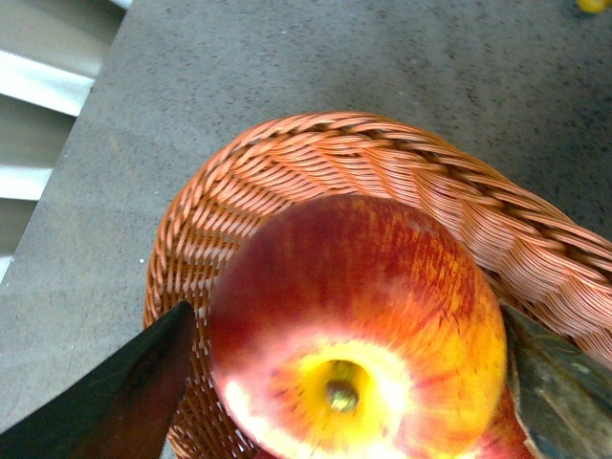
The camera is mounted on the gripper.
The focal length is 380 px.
Prompt: How far apart are the fingertips and the woven orange basket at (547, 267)?
Response: approximately 9.7 centimeters

Prompt: What lateral offset separates the apple at (358, 335) from the gripper's fingertips?
Response: right: 0.2 centimeters

